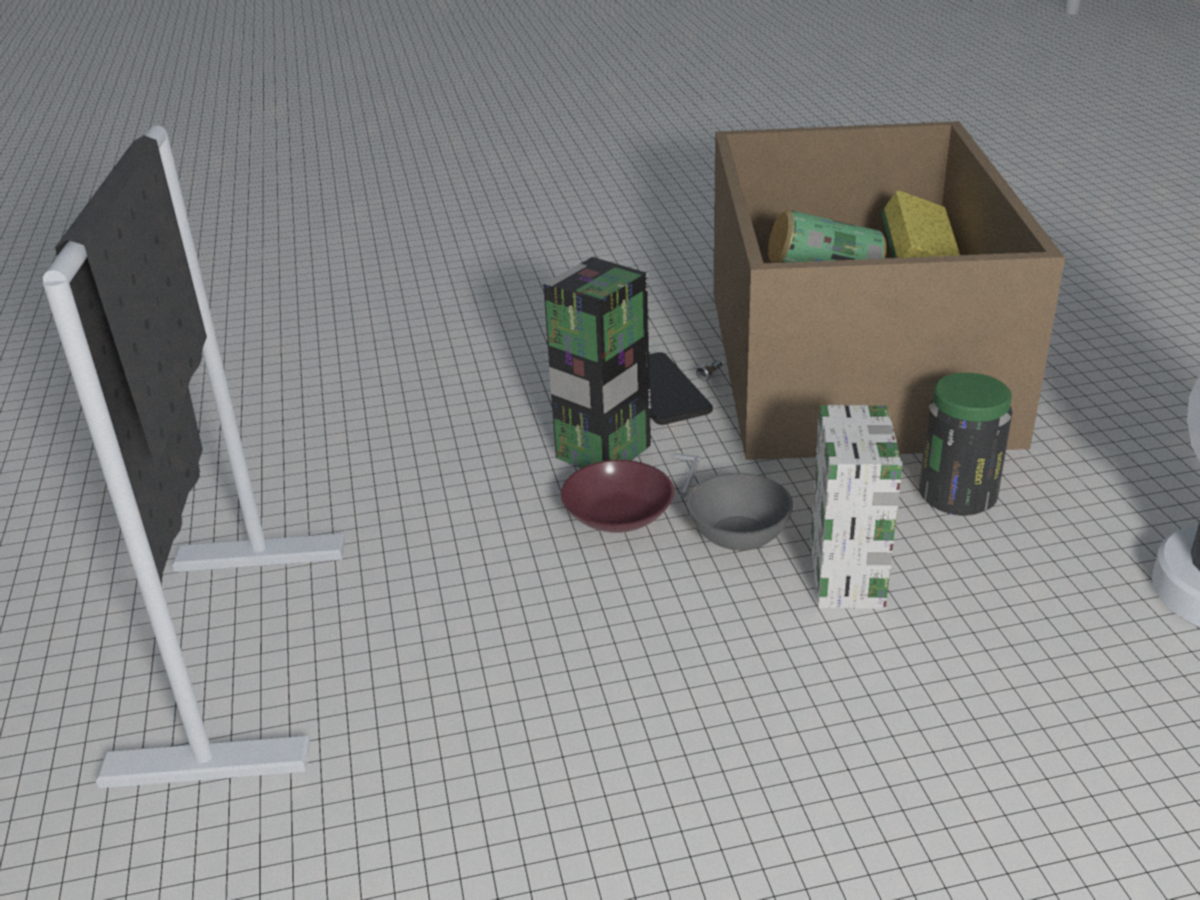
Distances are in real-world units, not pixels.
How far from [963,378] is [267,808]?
2.410 ft

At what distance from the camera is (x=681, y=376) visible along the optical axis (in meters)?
1.437

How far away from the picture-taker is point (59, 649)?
3.588 ft

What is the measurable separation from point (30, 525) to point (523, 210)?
35.90 inches

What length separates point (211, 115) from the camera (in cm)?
235.9

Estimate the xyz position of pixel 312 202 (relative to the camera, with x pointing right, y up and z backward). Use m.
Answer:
(-0.459, 0.396, -1.963)

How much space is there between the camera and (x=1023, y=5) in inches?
109.95

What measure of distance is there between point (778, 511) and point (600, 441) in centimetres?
19.8

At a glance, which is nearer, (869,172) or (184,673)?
(184,673)

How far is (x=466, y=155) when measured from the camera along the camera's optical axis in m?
2.116

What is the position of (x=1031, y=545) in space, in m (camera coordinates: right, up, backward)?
(0.408, -0.090, -1.161)

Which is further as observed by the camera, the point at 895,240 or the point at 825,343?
the point at 895,240

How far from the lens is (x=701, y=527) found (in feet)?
3.769

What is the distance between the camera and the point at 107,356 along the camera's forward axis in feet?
2.772

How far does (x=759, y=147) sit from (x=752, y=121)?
729 millimetres

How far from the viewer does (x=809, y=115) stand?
2.218 m
